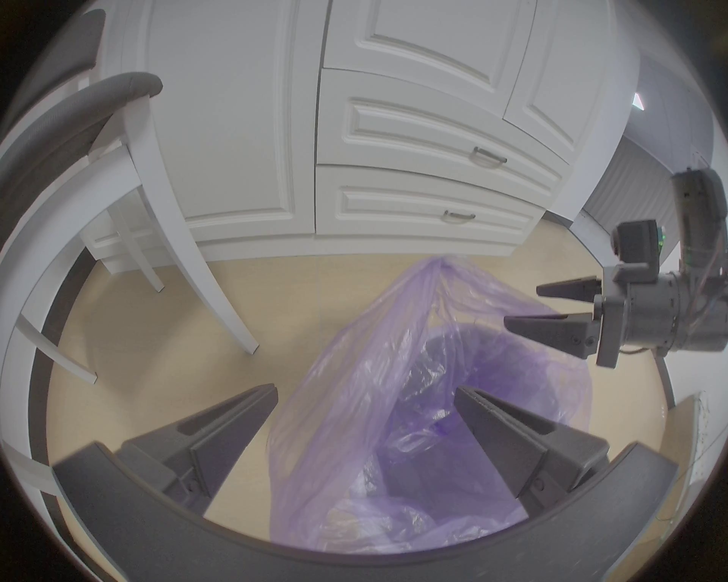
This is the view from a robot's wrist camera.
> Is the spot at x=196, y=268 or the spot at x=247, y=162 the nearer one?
The spot at x=196, y=268
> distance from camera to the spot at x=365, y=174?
About 387 millimetres
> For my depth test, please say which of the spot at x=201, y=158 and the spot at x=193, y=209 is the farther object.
The spot at x=193, y=209
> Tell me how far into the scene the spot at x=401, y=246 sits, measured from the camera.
About 594 millimetres
